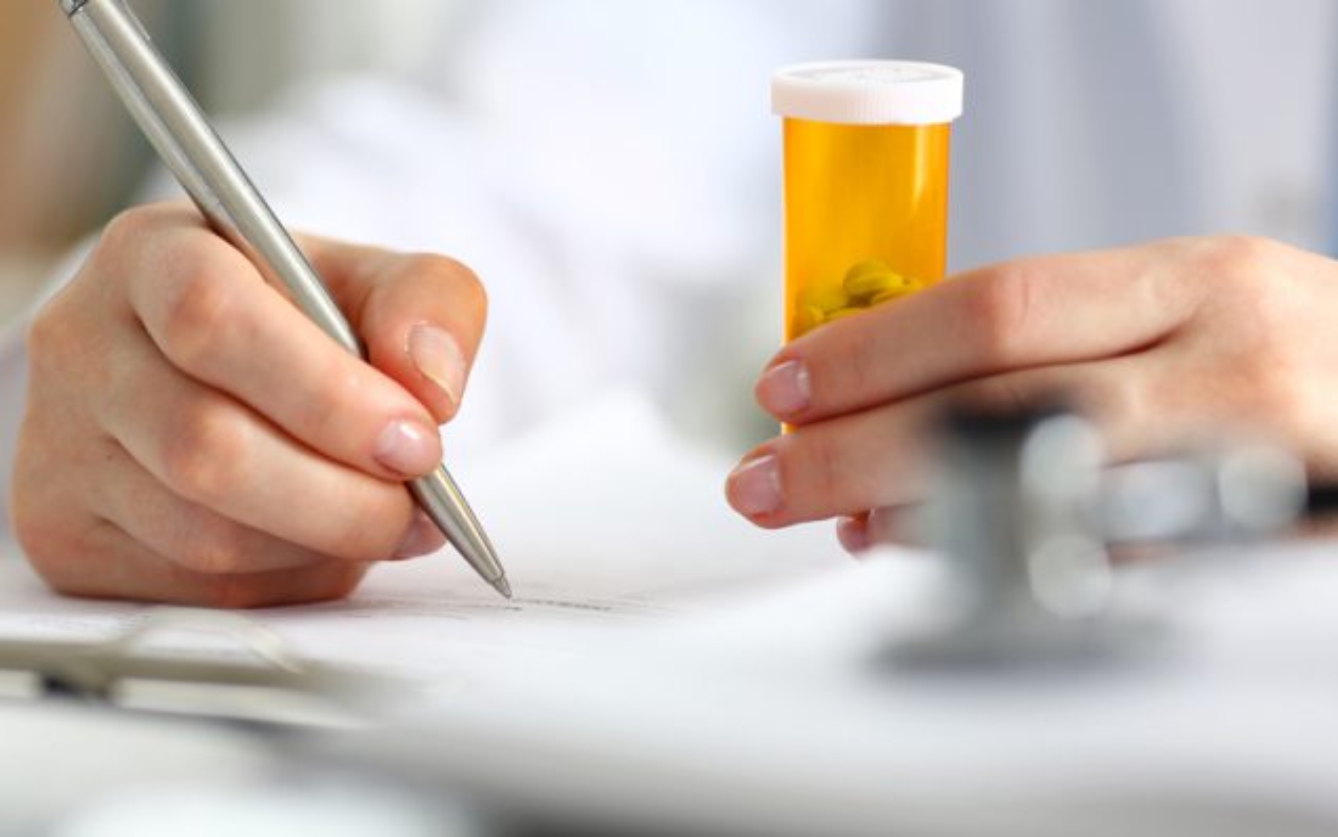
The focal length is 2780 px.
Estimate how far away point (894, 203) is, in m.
0.497
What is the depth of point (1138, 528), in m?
0.356
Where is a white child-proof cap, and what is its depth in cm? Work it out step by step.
Location: (869, 91)
Endpoints: (772, 91), (961, 93)
Apparent size = sqrt((961 - 772)^2 + (93 - 91)^2) = 189 px
True size ≈ 3.3 cm
Depth = focal length * true size / apparent size = 2780 * 3.3 / 189 = 48.5 cm
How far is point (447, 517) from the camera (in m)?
0.491
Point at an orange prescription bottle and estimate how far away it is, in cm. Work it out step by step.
Location: (862, 182)
Endpoints: (843, 315), (881, 62)
Apparent size = sqrt((881 - 843)^2 + (315 - 62)^2) = 256 px
True size ≈ 4.6 cm
Depth = focal length * true size / apparent size = 2780 * 4.6 / 256 = 50.0 cm
